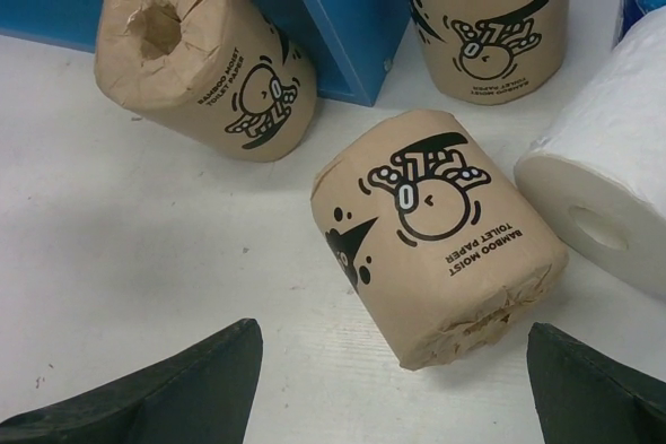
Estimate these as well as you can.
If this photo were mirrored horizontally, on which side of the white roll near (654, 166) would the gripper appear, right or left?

right

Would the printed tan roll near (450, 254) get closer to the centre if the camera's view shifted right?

yes

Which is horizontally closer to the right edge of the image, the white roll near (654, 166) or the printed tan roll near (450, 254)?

the white roll

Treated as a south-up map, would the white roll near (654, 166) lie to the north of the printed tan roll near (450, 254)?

no

